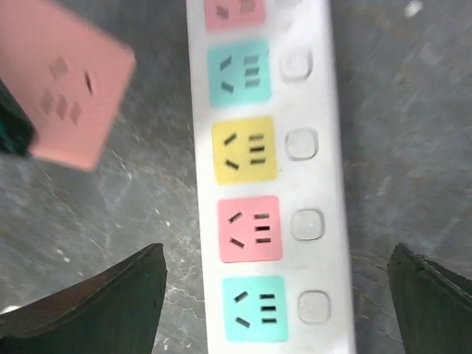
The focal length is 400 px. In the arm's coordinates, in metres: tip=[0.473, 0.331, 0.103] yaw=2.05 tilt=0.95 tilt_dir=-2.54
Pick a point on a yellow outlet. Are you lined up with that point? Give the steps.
Yellow outlet: at (244, 137)
Where the gripper would land if lowered vertically: (297, 244)
Error right in the picture ~ -0.028 m
Error up in the picture ~ 0.056 m
Picture right, in the arm's axes = (cos(yaw), sin(yaw)) = (cos(2.05), sin(2.05)) = (-0.461, 0.887)
Picture up, in the arm's axes = (-sin(yaw), cos(yaw)) = (-0.887, -0.461)
Move = error right * picture right + error up * picture up = -0.028 * (-0.461, 0.887) + 0.056 * (-0.887, -0.461) = (-0.037, -0.051) m
Goal = tip + move = (0.473, 0.331) + (-0.037, -0.051) = (0.436, 0.280) m
Distance to move = sqrt((-0.037)**2 + (-0.051)**2) = 0.063 m
Lined up (within 0.02 m)? 0.063 >= 0.02, so no
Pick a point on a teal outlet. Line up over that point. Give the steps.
Teal outlet: at (255, 295)
Where the gripper would land if lowered vertically: (297, 244)
Error right in the picture ~ -0.023 m
Error up in the picture ~ -0.026 m
Picture right, in the arm's axes = (cos(yaw), sin(yaw)) = (cos(2.05), sin(2.05)) = (-0.461, 0.887)
Picture up, in the arm's axes = (-sin(yaw), cos(yaw)) = (-0.887, -0.461)
Move = error right * picture right + error up * picture up = -0.023 * (-0.461, 0.887) + (-0.026) * (-0.887, -0.461) = (0.034, -0.008) m
Goal = tip + move = (0.473, 0.331) + (0.034, -0.008) = (0.507, 0.323) m
Distance to move = sqrt(0.034**2 + (-0.008)**2) = 0.035 m
Lined up before the move (within 0.02 m)? 0.035 >= 0.02, so no
